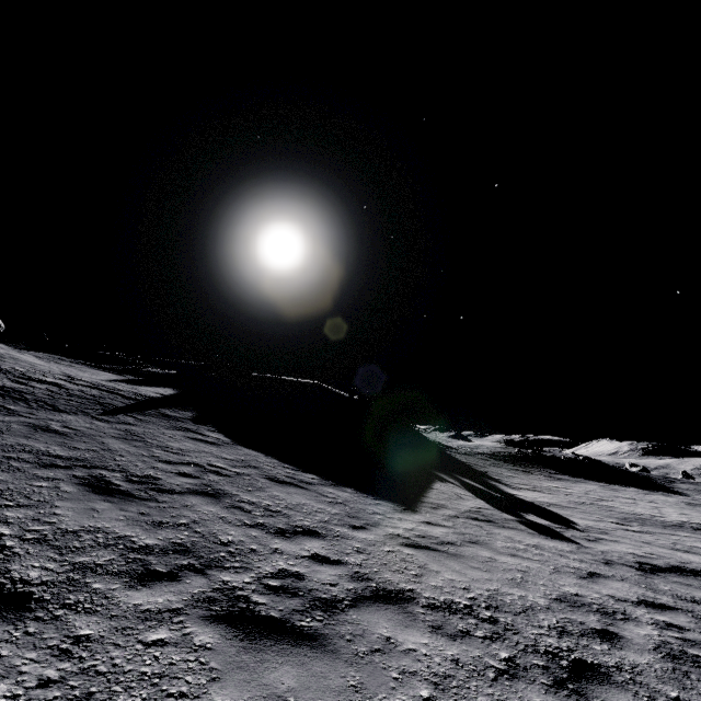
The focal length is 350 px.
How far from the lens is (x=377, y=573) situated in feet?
17.1

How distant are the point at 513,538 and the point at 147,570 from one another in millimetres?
8110

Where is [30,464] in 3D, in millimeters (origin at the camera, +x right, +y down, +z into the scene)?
(-5745, 2052, 6285)

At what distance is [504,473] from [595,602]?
22.1 metres

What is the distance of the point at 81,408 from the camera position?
12094 mm

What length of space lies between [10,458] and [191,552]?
14.5 ft

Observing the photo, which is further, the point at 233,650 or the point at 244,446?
the point at 244,446

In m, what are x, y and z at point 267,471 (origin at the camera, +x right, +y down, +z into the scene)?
(-2.35, 3.45, 9.98)

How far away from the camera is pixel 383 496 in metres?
10.3

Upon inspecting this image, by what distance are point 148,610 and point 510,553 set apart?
272 inches

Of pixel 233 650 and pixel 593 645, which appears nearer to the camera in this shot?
pixel 233 650

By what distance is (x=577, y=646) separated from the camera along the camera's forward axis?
14.0 feet

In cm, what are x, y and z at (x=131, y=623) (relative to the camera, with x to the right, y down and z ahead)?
(-198, 248, 318)

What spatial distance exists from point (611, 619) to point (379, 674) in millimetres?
4298

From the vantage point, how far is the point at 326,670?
308 centimetres

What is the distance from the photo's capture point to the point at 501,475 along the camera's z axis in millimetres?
23906

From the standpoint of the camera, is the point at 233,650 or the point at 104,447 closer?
the point at 233,650

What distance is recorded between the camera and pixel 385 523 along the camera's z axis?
792 centimetres

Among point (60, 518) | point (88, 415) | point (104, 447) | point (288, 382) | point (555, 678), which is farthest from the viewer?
point (288, 382)

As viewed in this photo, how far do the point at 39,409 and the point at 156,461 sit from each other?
5227 mm

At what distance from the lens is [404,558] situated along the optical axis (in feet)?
19.8

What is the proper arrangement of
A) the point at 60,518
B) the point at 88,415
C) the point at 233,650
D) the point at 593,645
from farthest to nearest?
the point at 88,415, the point at 60,518, the point at 593,645, the point at 233,650

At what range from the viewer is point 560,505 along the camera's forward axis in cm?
1554
